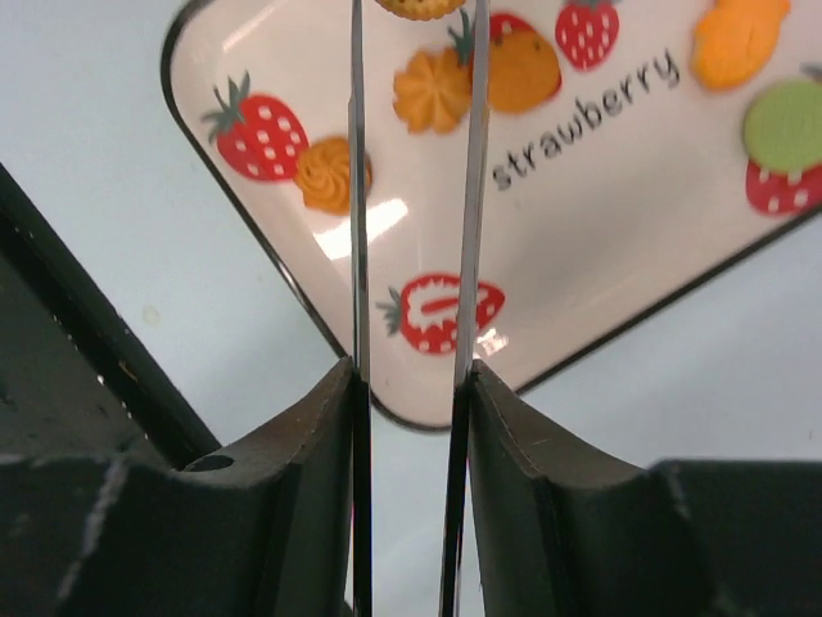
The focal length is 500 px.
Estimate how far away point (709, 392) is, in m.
0.281
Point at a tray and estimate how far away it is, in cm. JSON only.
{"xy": [626, 193], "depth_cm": 26.5}
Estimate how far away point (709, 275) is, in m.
0.263
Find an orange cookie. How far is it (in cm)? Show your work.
Pixel: (324, 180)
Edges: (322, 140), (322, 210)
Size in pixels = 210 − 140 = 70 px
Physical size ≈ 3.7 cm
Depth = focal length × physical size ÷ size in pixels = 500 × 3.7 ÷ 70 = 26.4 cm
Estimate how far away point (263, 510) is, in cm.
5.5
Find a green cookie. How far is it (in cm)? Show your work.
Pixel: (784, 121)
Edges: (782, 84), (782, 172)
Size in pixels = 172 − 84 = 88 px
Physical size ≈ 4.3 cm
Depth = focal length × physical size ÷ size in pixels = 500 × 4.3 ÷ 88 = 24.4 cm
